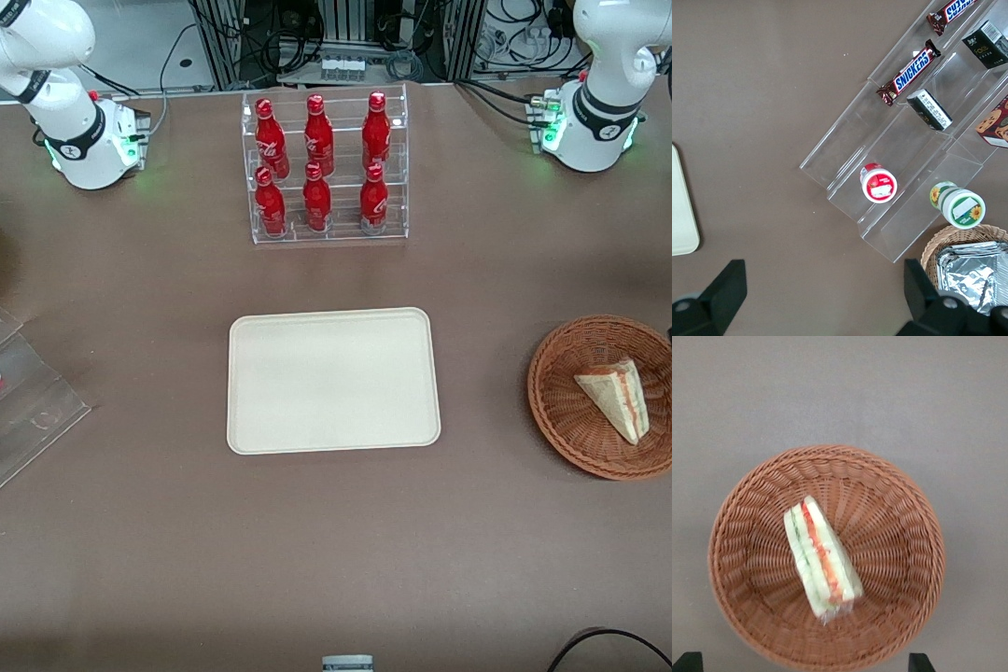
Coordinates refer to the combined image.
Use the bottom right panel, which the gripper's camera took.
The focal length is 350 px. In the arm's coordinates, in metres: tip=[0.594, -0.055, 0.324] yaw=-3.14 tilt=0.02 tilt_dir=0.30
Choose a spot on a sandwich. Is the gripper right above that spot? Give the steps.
Sandwich: at (819, 562)
Where the gripper would land: (826, 559)
Error right in the image ~ -0.009 m
Error up in the image ~ -0.004 m
Image right, in the arm's axes = (cos(yaw), sin(yaw)) = (cos(-3.14), sin(-3.14)) = (-1.000, -0.002)
Image up, in the arm's axes = (-sin(yaw), cos(yaw)) = (0.002, -1.000)
Move = error right * image right + error up * image up = -0.009 * (-1.000, -0.002) + (-0.004) * (0.002, -1.000) = (0.009, 0.004) m
New position = tip + move = (0.594, -0.055) + (0.009, 0.004) = (0.603, -0.051) m
Length of the move = sqrt(0.009**2 + 0.004**2) = 0.010 m
Lined up (within 0.02 m)? 0.010 < 0.02, so yes
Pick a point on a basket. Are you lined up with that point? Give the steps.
Basket: at (746, 596)
Where the gripper would land: (826, 559)
Error right in the image ~ -0.113 m
Error up in the image ~ -0.067 m
Image right, in the arm's axes = (cos(yaw), sin(yaw)) = (cos(-3.14), sin(-3.14)) = (-1.000, -0.002)
Image up, in the arm's axes = (-sin(yaw), cos(yaw)) = (0.002, -1.000)
Move = error right * image right + error up * image up = -0.113 * (-1.000, -0.002) + (-0.067) * (0.002, -1.000) = (0.113, 0.067) m
New position = tip + move = (0.594, -0.055) + (0.113, 0.067) = (0.707, 0.012) m
Length of the move = sqrt(0.113**2 + 0.067**2) = 0.131 m
Lined up (within 0.02 m)? 0.131 >= 0.02, so no
